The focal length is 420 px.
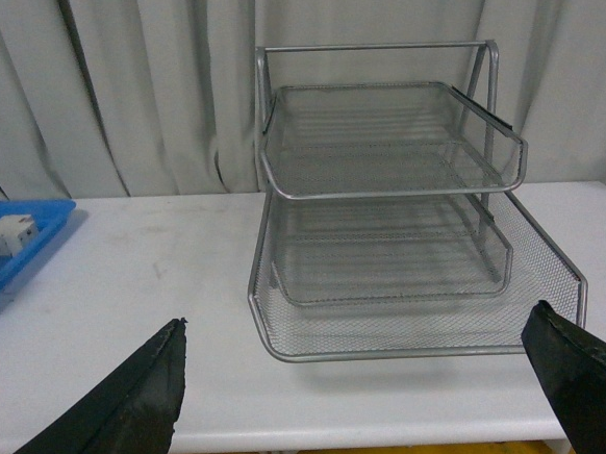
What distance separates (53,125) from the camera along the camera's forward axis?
2.119ft

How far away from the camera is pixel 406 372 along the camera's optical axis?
15.80 inches

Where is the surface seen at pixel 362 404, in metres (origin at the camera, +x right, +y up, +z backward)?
(0.055, -0.162, -0.376)

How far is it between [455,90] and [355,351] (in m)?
0.465

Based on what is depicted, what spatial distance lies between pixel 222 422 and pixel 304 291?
0.609 ft

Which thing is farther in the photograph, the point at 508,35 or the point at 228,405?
the point at 508,35

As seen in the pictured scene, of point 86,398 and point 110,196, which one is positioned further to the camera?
point 110,196

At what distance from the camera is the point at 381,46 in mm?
593

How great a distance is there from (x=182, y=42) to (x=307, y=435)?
1.744 feet

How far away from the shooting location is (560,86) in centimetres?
62.7

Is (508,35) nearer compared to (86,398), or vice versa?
(86,398)

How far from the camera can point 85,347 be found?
45.1 centimetres

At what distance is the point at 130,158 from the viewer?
692 mm

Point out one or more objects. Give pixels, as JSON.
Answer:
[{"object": "rack", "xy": [387, 194]}]

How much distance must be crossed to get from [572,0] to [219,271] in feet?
2.003

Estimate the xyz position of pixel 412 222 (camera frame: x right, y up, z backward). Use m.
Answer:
(0.166, 0.007, -0.624)

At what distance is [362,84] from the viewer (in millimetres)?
632

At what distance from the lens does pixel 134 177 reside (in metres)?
0.712
